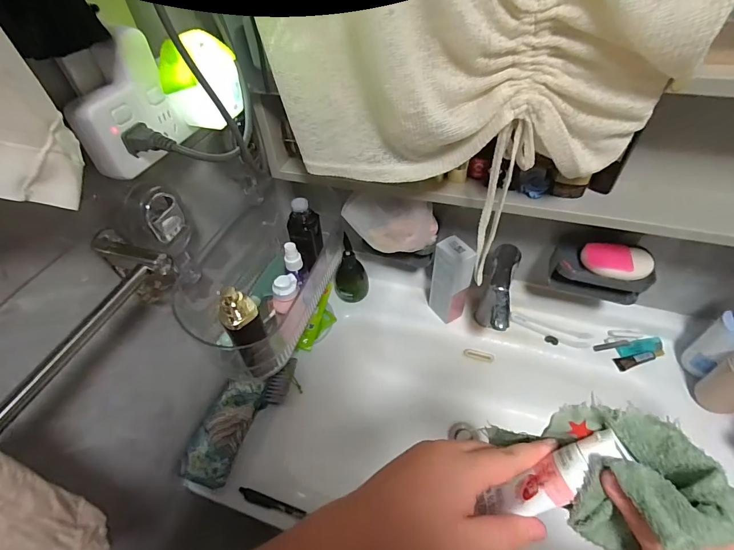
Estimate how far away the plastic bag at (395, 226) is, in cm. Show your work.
Edge pixels: (340, 213), (438, 227)
Physical size ≈ 15.6 cm
Apparent size = √((438 − 340)² + (227 − 213)²) = 99 px
Focal length ≈ 370 px
Distance = focal length × physical size / apparent size = 370 × 15.6 / 99 = 58.3 cm
